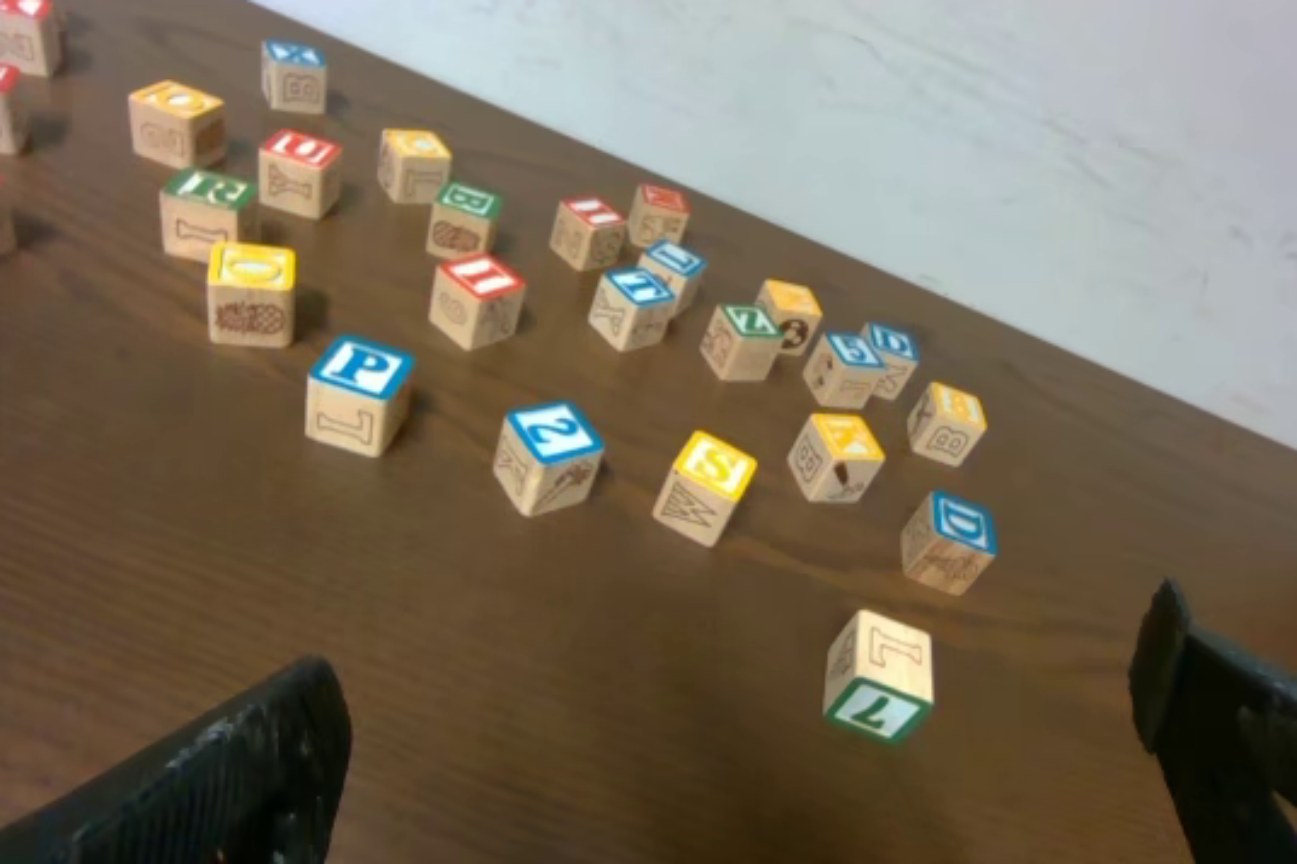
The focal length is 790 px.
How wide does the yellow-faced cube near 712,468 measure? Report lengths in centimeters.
3.0 cm, roughly.
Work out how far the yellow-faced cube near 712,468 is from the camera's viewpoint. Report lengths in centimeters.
Maybe 32.1 cm.
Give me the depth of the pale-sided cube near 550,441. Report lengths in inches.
The camera is 11.7 in from the pale-sided cube near 550,441.
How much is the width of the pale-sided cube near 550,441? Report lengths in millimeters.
I'd say 45 mm.
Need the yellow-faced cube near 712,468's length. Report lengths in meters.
close to 0.042 m
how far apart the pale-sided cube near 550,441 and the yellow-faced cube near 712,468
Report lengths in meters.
roughly 0.066 m
